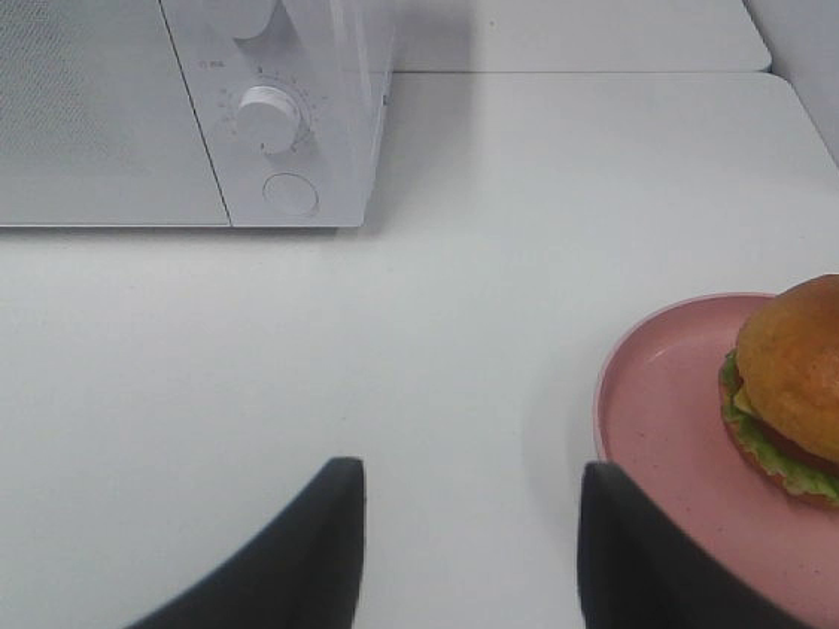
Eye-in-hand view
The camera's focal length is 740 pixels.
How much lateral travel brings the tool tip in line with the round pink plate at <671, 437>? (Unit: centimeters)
right by 11.2 cm
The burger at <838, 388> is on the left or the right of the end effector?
right
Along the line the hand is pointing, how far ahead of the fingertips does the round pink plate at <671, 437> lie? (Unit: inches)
10.1 in
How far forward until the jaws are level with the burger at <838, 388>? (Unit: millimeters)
199 mm
